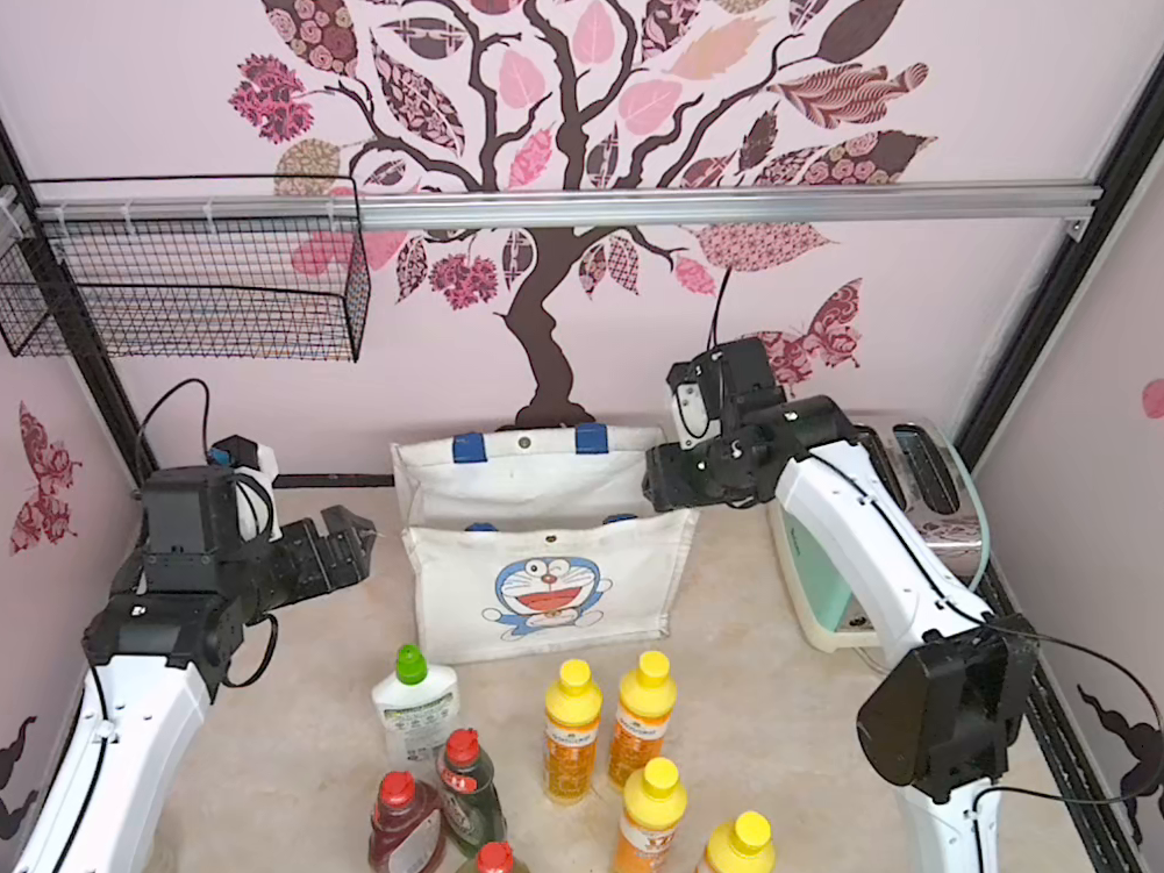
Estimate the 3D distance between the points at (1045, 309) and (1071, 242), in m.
0.083
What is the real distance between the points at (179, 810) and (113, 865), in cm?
51.1
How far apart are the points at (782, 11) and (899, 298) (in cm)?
41.2
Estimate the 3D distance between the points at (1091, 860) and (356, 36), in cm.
112.7
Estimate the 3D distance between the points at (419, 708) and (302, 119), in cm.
62.9
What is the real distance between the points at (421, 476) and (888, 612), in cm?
55.2
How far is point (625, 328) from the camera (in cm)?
110.7
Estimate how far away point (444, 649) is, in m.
1.043
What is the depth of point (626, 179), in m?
0.952
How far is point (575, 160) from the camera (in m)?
0.936
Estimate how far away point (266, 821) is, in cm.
91.1
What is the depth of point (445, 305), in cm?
107.1
